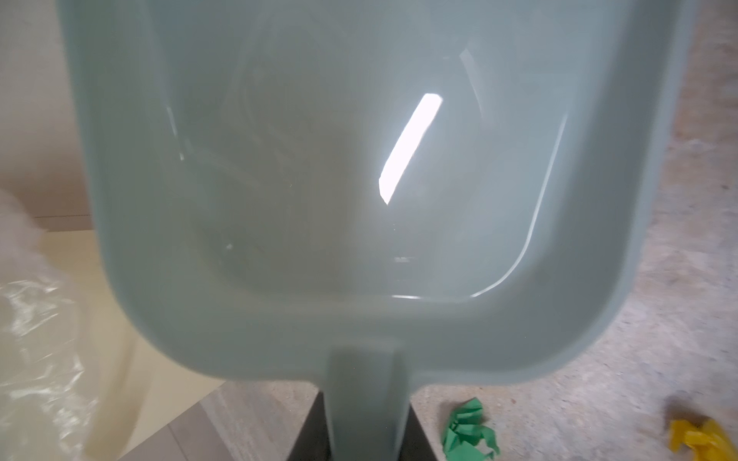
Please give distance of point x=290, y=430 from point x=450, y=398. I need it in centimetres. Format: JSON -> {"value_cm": 27.1}
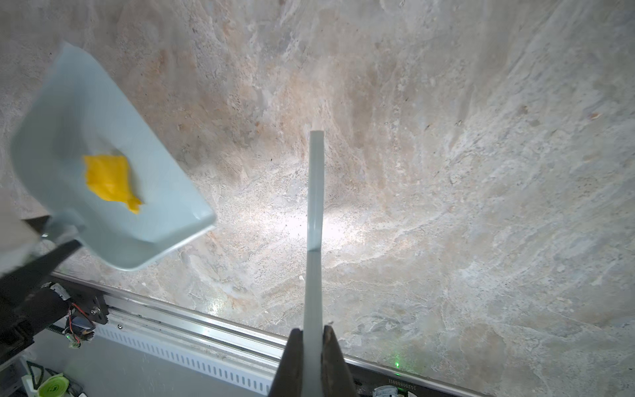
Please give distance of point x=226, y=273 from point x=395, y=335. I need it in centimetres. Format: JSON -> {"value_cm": 23.0}
